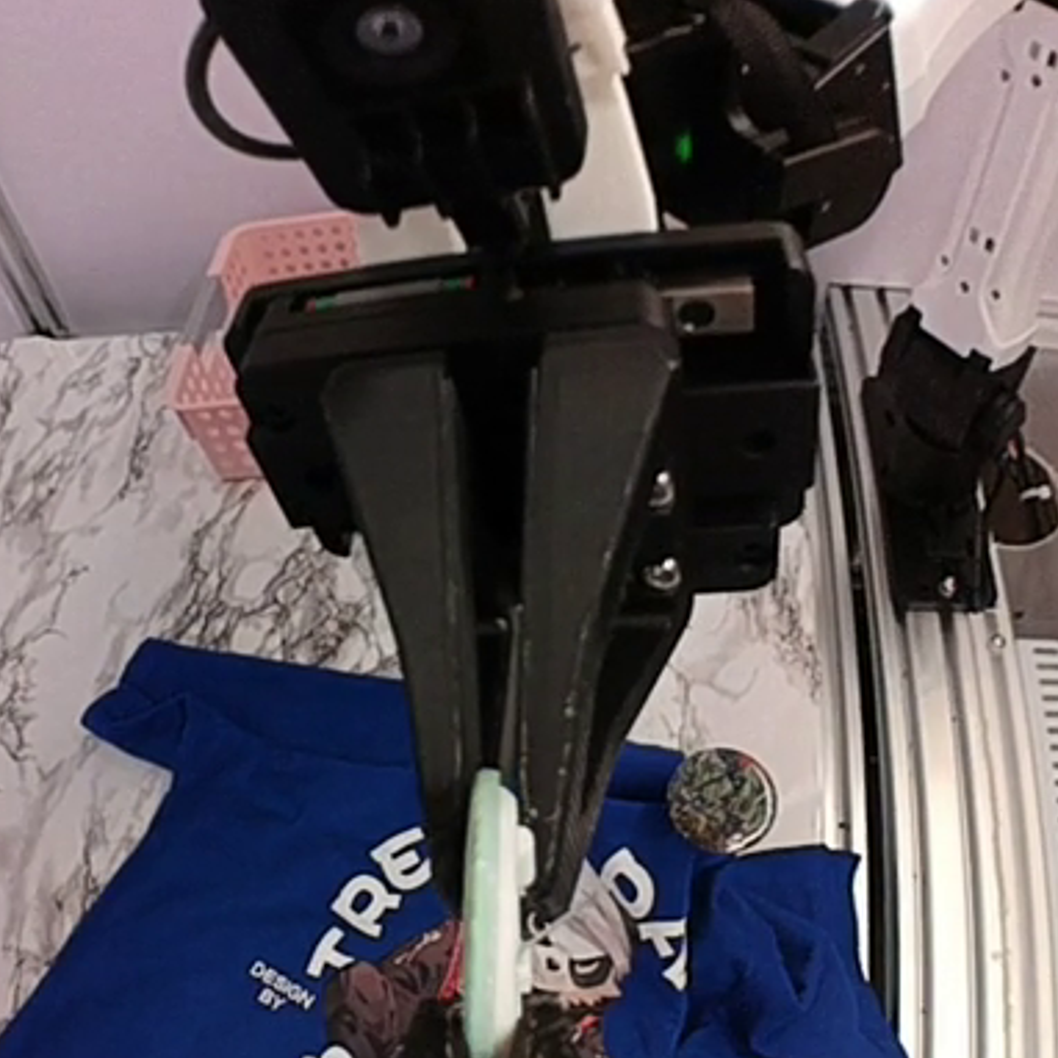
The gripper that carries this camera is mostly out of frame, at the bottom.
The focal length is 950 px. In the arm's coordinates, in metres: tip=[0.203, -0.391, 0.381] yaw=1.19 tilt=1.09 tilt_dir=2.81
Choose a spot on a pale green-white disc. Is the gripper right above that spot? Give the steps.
Pale green-white disc: at (491, 915)
Where the gripper would land: (488, 1043)
Gap right in the picture ~ 0.001 m
Gap up in the picture ~ 0.012 m
Picture right, in the arm's axes = (cos(yaw), sin(yaw)) = (cos(1.19), sin(1.19)) = (0.372, 0.928)
Picture up, in the arm's axes = (-sin(yaw), cos(yaw)) = (-0.928, 0.372)
Move = gap right * picture right + gap up * picture up = 0.001 * (0.372, 0.928) + 0.012 * (-0.928, 0.372) = (-0.011, 0.005) m
New position = tip + move = (0.203, -0.391) + (-0.011, 0.005) = (0.192, -0.386) m
Distance to move = sqrt((-0.011)**2 + 0.005**2) = 0.012 m
Lined up (within 0.02 m)? 0.012 < 0.02, so yes
